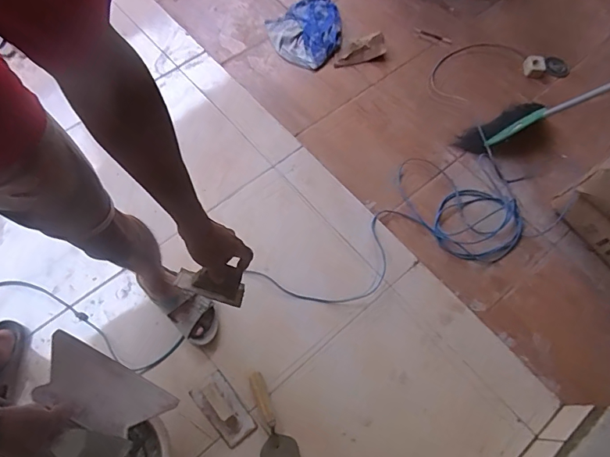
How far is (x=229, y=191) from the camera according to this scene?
124.9 cm

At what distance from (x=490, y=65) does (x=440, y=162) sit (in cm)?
47.2

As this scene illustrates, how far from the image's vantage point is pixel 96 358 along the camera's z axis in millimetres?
655

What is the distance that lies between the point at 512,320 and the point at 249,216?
77.2 cm

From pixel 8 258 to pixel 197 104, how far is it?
0.695 m

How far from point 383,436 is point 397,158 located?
807 mm

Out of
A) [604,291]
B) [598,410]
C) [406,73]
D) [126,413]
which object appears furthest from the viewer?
[406,73]

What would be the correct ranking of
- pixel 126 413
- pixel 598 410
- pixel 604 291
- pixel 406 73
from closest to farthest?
1. pixel 126 413
2. pixel 598 410
3. pixel 604 291
4. pixel 406 73

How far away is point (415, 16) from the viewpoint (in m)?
1.702

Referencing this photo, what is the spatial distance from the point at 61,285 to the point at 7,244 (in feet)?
0.644

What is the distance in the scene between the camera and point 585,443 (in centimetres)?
92.4

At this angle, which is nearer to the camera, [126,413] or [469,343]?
[126,413]

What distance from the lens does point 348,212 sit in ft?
4.195

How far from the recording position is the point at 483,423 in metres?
1.063

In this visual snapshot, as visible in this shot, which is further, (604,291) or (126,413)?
(604,291)

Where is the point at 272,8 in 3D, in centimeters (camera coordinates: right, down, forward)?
(-12.1, -80.5, 163.3)

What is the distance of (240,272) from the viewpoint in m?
0.684

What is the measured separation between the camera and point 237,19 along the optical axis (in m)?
1.572

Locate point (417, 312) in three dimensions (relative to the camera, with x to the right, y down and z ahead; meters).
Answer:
(0.292, 0.220, 1.160)

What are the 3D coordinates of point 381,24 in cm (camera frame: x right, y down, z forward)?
(27.4, -73.7, 163.4)

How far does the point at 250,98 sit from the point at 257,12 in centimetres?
39.5

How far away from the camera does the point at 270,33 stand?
61.60 inches

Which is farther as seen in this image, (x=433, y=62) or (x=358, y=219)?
(x=433, y=62)
